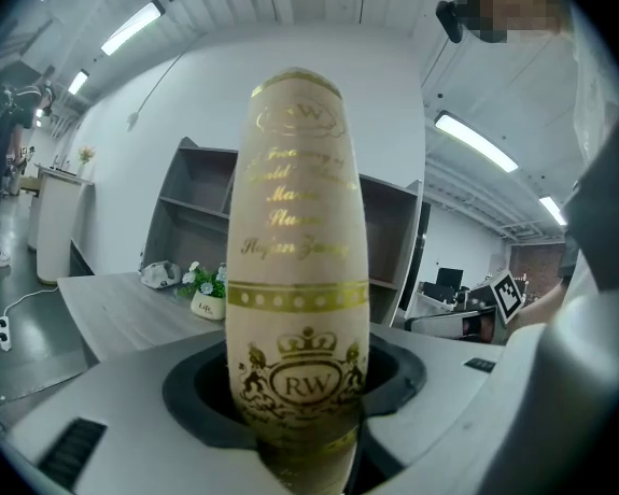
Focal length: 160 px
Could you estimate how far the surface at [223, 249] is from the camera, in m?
0.59 meters
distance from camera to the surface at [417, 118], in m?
0.57 meters
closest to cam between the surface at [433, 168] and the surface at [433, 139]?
the surface at [433, 139]
